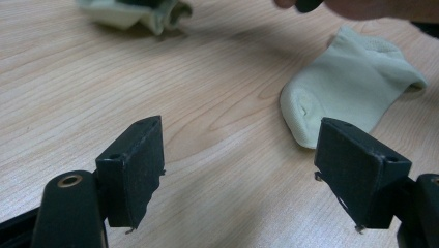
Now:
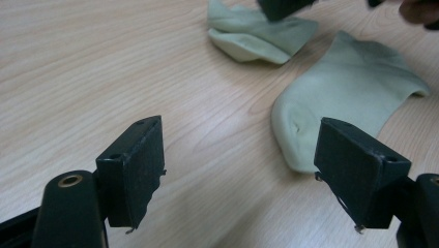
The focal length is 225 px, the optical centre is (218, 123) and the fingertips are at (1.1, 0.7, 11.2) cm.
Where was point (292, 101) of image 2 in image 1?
[300, 87]
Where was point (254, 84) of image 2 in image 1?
[264, 71]
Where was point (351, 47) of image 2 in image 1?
[353, 41]
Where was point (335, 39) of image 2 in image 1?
[339, 34]
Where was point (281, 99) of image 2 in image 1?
[288, 87]
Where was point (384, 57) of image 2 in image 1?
[384, 51]
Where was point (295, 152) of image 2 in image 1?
[304, 132]
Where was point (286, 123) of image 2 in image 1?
[294, 106]
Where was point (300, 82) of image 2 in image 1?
[307, 71]
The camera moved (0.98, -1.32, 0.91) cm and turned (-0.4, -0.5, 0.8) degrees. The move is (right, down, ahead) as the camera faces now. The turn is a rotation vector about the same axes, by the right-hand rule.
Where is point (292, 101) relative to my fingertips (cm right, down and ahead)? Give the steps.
Same point in image 1: (300, 87)
Lens distortion: small
With the camera's turn undone = (300, 87) rotated by (0.4, 0.5, -0.8) degrees = (302, 84)
Parallax in y = 84 - 101 = -17 px
Pixels from centre = 84 - 123 = -39 px
Depth = (focal length * move down - pixels from centre * move ahead) / parallax = (225 * (-1.32) - (-39) * 0.91) / (-17) = (-297 - (-35.49)) / (-17) = -261.51 / (-17) = 15.4 cm
Right of the camera = (x - centre x) * depth / focal length = (292 - 218) * 15.4 / 225 = 5.1 cm
Down from the camera = (y - centre y) * depth / focal length = (101 - 123) * 15.4 / 225 = -1.5 cm
Offset = (right, down, depth) - fingertips = (5.1, -1.5, 15.4) - (1.1, 0.7, 11.2) = (4.0, -2.2, 4.2) cm
Between the fingers? no
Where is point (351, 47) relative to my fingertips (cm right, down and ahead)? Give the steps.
Same point in image 1: (353, 41)
Lens distortion: small
With the camera's turn undone = (353, 41) rotated by (0.4, 0.5, -0.8) degrees = (355, 37)
Parallax in y = 37 - 47 = -10 px
Pixels from centre = 37 - 123 = -86 px
Depth = (focal length * move down - pixels from centre * move ahead) / parallax = (225 * (-1.32) - (-86) * 0.91) / (-10) = (-297 - (-78.26)) / (-10) = -218.74 / (-10) = 21.9 cm
Right of the camera ≈ 13.1 cm
Down from the camera ≈ -7.6 cm
Offset = (right, down, depth) - fingertips = (13.1, -7.6, 21.9) - (1.1, 0.7, 11.2) = (12.0, -8.3, 10.7) cm
Between the fingers? no
